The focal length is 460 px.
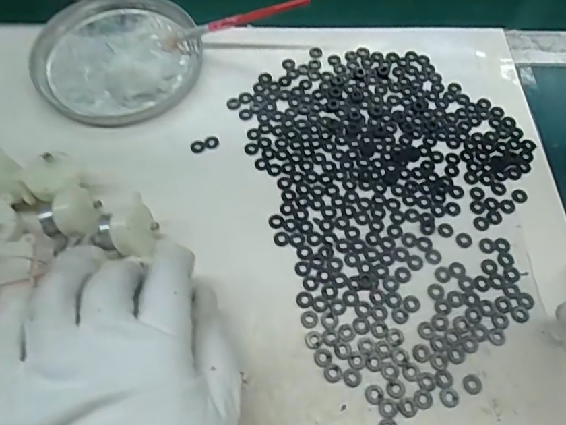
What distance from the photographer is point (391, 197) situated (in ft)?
1.05

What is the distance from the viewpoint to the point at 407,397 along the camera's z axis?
25.9 cm

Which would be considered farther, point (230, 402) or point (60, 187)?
point (60, 187)

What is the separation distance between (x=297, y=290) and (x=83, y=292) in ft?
0.41

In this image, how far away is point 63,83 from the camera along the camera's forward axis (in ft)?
1.20

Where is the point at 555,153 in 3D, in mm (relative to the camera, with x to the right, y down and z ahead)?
(204, -44, 335)

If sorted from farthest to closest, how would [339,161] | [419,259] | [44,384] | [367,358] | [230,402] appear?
[339,161], [419,259], [367,358], [230,402], [44,384]

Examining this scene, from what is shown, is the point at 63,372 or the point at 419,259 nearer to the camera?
the point at 63,372

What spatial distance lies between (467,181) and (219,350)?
21.1 cm

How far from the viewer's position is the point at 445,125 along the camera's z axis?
0.35m

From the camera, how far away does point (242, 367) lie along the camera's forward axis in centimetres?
26.9

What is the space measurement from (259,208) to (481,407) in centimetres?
18.2

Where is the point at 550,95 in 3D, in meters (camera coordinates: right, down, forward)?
(0.214, -0.093, 0.358)

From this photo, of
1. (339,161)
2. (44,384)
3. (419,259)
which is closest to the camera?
(44,384)

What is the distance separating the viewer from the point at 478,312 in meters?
0.28

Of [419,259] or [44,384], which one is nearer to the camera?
[44,384]

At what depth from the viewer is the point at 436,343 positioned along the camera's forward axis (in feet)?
0.90

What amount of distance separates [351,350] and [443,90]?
0.720ft

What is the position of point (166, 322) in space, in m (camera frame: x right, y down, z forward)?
(-0.052, 0.049, 0.206)

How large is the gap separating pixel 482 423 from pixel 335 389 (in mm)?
84

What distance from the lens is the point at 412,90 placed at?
363 mm

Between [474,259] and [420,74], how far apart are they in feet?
0.53

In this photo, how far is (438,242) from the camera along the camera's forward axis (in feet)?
0.99
